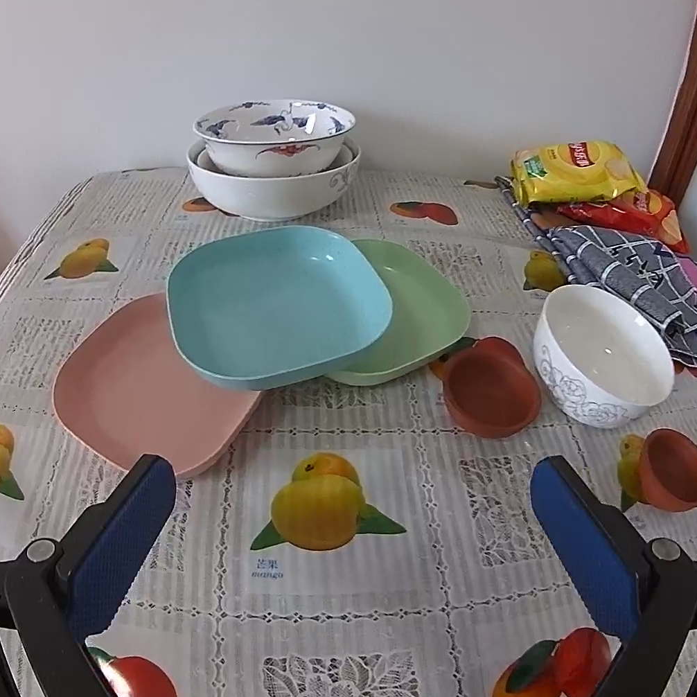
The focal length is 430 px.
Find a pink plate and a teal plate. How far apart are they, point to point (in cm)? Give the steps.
Pink plate: pixel (127, 395), depth ≈ 26.7 cm
Teal plate: pixel (274, 307), depth ≈ 30.9 cm
Difference across the image ≈ 11.7 cm
Depth difference = 30.9 - 26.7 = 4.2 cm
Total distance = sqrt(difference across the image^2 + depth difference^2) = sqrt(11.7^2 + 4.2^2) = 12.4 cm
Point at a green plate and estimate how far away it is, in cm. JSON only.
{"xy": [428, 307], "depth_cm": 36.8}
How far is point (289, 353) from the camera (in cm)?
28.0
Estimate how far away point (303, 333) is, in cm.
29.2
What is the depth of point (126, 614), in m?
0.17
